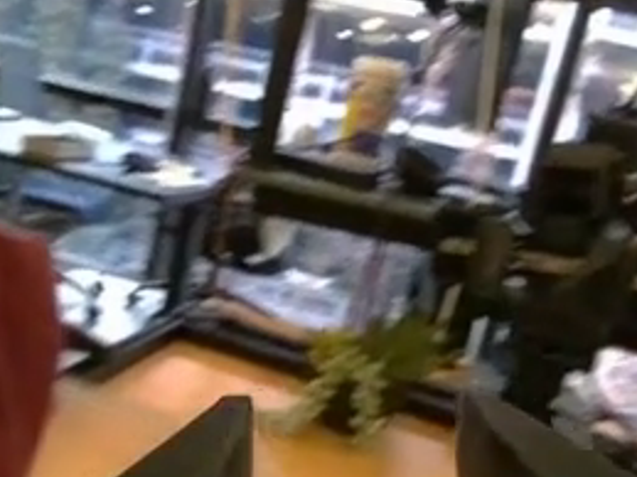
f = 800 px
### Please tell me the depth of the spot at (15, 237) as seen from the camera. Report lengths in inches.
11.4 inches

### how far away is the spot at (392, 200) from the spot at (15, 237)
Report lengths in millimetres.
965 millimetres

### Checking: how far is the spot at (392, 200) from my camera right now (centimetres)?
122.7 centimetres

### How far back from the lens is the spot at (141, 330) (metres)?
0.791 metres

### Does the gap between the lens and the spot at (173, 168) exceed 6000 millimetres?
No

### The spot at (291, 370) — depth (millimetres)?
808 millimetres

